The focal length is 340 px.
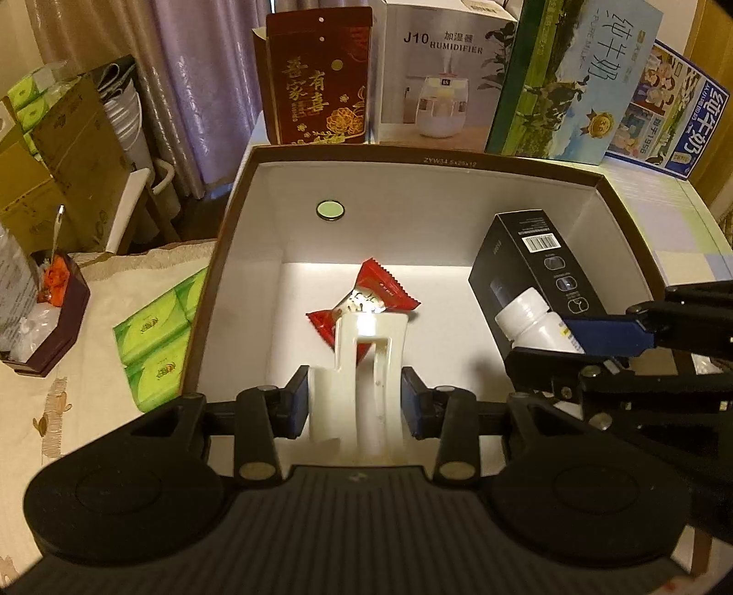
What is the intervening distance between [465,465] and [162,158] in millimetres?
1572

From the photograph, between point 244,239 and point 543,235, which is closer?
point 244,239

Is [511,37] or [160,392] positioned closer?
[511,37]

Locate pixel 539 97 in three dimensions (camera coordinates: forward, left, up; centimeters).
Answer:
(30.4, -20.7, 22.2)

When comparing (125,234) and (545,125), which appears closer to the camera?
(545,125)

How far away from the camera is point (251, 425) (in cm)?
7.8

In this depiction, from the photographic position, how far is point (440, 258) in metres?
0.27

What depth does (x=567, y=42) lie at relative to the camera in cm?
23.6

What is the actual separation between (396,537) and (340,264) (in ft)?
0.81

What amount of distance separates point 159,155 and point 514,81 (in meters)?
1.43

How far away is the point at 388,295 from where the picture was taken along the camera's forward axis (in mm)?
238

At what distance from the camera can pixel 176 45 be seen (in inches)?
34.28

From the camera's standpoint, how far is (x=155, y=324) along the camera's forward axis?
17.76 inches

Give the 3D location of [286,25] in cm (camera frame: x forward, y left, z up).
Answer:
(23.5, 6.5, 24.1)

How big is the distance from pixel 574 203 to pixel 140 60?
1369 mm

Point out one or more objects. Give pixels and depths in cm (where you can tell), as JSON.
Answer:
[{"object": "white plastic holder", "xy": [367, 366]}, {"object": "red snack packet", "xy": [367, 293], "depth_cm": 23.6}, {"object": "box", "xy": [426, 158], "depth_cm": 19.5}]

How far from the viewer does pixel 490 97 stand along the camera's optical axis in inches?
12.24

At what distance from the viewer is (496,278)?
0.748ft
